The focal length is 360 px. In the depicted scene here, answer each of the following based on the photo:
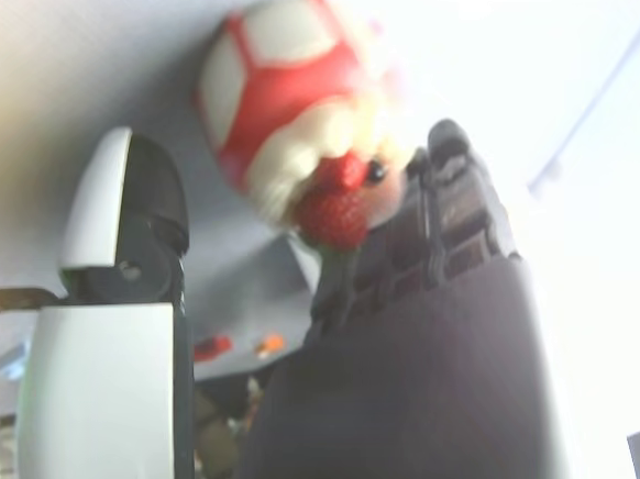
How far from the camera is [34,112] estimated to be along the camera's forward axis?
0.106 metres

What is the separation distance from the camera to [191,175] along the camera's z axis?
0.514ft

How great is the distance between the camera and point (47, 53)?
0.094m

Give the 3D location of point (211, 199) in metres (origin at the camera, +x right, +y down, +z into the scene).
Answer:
(-0.052, -0.019, 0.179)

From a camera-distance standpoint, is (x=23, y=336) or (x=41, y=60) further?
(x=23, y=336)

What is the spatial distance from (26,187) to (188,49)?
0.243 ft

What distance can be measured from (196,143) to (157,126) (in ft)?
0.053

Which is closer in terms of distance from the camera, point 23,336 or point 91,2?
point 91,2

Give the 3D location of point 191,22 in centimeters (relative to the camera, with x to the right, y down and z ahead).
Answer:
(-3.4, -5.8, 10.2)

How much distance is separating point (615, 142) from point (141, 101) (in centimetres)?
35.4

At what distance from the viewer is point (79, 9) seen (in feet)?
0.290

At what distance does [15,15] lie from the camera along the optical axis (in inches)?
3.32

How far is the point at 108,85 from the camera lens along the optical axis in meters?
0.108

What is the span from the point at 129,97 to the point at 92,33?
0.021 metres

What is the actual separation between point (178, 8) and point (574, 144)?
36.3cm

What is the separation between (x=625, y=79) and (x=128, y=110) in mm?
321

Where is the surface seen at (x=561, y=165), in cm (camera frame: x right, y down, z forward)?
(24.9, -7.7, 36.2)

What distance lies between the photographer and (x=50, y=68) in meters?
0.097

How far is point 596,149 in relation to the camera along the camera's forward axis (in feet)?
1.025

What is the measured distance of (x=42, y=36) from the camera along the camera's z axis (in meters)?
0.090
